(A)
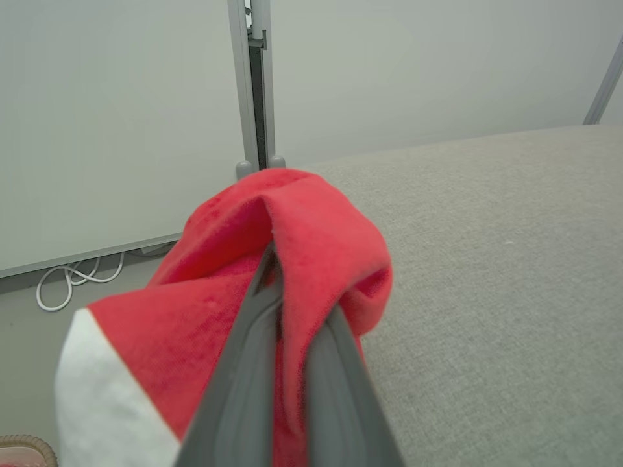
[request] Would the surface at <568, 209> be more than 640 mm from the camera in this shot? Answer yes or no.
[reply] no
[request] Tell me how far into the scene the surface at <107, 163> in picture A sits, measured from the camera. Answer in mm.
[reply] 617 mm
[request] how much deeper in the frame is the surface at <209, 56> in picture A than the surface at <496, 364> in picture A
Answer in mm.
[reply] 388 mm
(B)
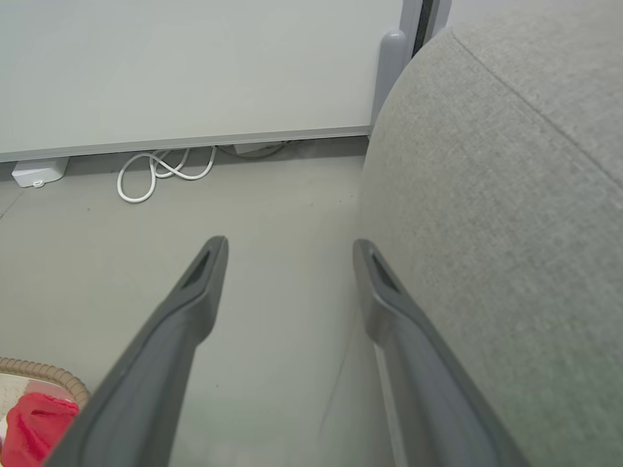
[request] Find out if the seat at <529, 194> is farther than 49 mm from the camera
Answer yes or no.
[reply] yes
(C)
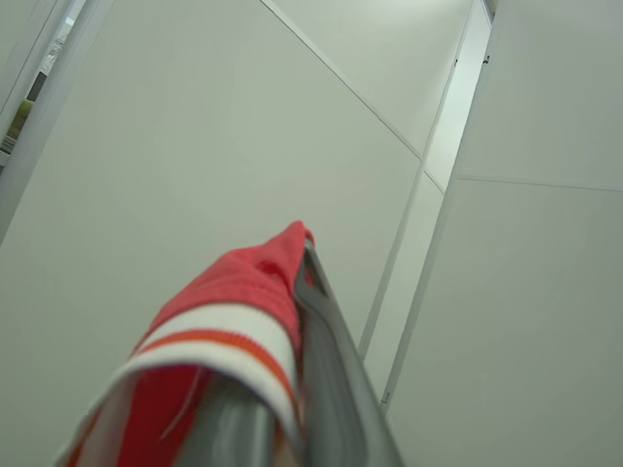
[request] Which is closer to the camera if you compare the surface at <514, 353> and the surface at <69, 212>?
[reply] the surface at <69, 212>
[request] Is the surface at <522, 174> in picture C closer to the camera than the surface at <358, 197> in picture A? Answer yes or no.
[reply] no
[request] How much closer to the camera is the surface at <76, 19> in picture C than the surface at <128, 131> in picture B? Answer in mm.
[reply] 144 mm
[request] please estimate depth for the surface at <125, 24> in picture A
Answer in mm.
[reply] 506 mm
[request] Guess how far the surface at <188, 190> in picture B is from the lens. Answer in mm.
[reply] 609 mm
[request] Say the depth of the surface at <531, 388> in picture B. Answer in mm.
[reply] 102 mm
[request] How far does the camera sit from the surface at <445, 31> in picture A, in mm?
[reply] 719 mm
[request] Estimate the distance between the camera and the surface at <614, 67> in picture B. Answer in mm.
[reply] 129 mm
